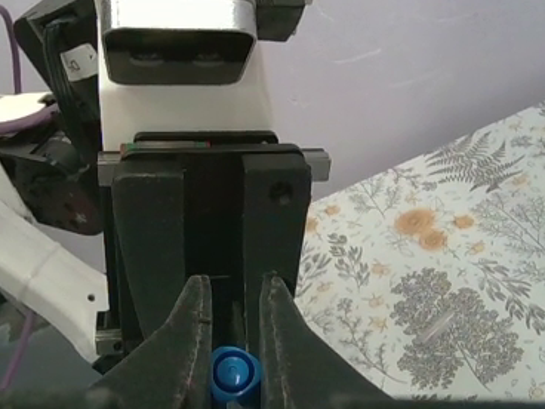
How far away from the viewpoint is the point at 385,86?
0.751 metres

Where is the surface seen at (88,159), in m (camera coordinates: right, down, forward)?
(-0.093, -0.023, 0.291)

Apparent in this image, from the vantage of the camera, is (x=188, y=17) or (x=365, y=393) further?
(x=188, y=17)

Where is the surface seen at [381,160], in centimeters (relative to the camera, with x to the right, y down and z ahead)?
(14.9, -6.0, 80.9)

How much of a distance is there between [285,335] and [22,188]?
271 mm

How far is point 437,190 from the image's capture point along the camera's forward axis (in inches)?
27.57

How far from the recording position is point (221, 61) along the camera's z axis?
0.566ft

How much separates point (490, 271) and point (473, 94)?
0.963 ft

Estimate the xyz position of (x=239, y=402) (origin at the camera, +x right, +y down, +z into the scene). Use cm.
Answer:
(-0.7, 4.2, 12.2)

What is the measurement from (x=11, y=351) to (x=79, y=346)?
39.0 cm

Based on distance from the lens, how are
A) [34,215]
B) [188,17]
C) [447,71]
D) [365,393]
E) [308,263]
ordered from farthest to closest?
[447,71], [308,263], [34,215], [188,17], [365,393]

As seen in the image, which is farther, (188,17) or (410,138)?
(410,138)

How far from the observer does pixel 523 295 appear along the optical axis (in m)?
0.538

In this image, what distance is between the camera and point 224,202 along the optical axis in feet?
0.641

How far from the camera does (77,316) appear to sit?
475 millimetres

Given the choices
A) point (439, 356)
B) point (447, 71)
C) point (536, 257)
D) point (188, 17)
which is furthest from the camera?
point (447, 71)

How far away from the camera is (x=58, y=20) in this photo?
23.2cm

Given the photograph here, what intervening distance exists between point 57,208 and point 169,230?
0.166 m

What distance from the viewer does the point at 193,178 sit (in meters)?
0.190

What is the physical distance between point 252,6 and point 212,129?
2.03 inches

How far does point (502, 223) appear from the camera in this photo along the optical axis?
24.32 inches

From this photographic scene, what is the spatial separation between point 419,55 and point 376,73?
56 millimetres

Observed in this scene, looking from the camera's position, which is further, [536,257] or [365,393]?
[536,257]
